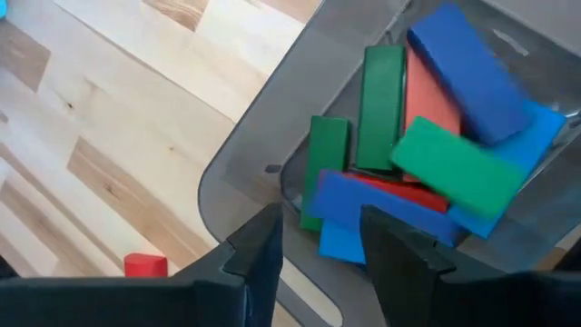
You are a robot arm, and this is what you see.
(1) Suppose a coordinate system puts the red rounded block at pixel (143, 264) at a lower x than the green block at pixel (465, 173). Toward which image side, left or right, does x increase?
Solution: Right.
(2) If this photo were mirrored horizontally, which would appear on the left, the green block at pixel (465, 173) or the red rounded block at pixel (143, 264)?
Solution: The green block.
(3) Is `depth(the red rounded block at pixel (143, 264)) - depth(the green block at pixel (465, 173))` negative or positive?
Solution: Positive.
